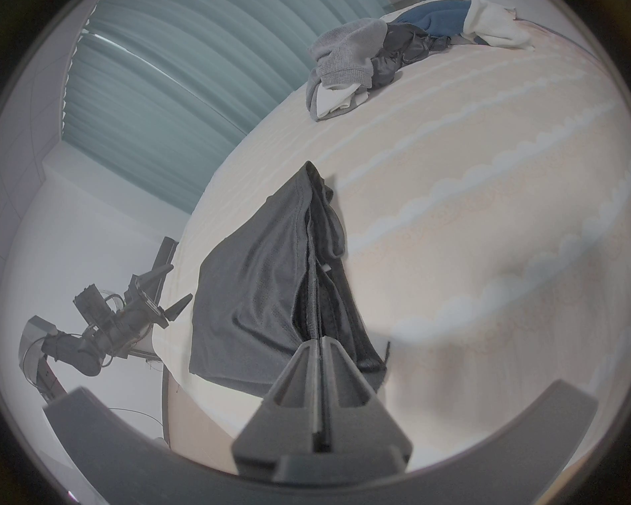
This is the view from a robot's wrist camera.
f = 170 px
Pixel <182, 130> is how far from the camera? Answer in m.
1.173 meters
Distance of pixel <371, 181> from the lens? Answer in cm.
15.1 centimeters
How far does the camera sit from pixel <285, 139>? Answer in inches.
14.6 inches
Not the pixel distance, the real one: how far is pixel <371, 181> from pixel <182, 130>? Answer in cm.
199.5 centimeters
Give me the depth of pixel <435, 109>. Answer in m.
0.129 meters
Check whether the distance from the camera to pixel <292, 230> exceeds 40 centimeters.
no
